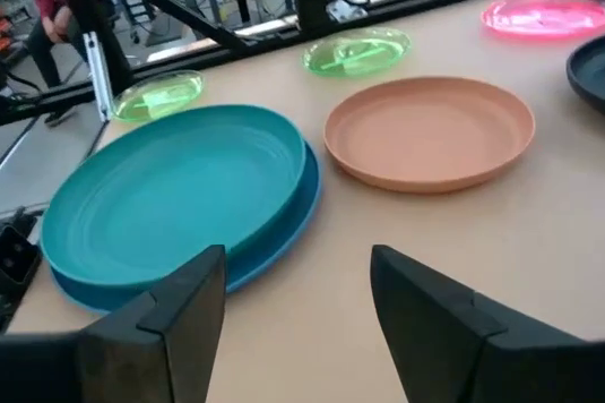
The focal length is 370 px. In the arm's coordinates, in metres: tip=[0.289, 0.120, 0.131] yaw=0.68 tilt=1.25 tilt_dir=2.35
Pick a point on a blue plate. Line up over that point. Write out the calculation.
Blue plate: at (184, 187)
Where the gripper would land: below the image
Error right in the image ≈ -0.131 m
Error up in the image ≈ 0.223 m
Image right, in the arm's axes = (cos(yaw), sin(yaw)) = (cos(0.68), sin(0.68)) = (0.778, 0.629)
Image up, in the arm's axes = (-sin(yaw), cos(yaw)) = (-0.629, 0.778)
Move = error right × image right + error up × image up = -0.131 × (0.778, 0.629) + 0.223 × (-0.629, 0.778) = (-0.242, 0.091) m
Target = tip + move = (0.289, 0.120) + (-0.242, 0.091) = (0.047, 0.211) m
Length of the move = √((-0.242)² + 0.091²) = 0.259 m
Lined up before the move (within 0.02 m)? 0.259 ≥ 0.02, so no
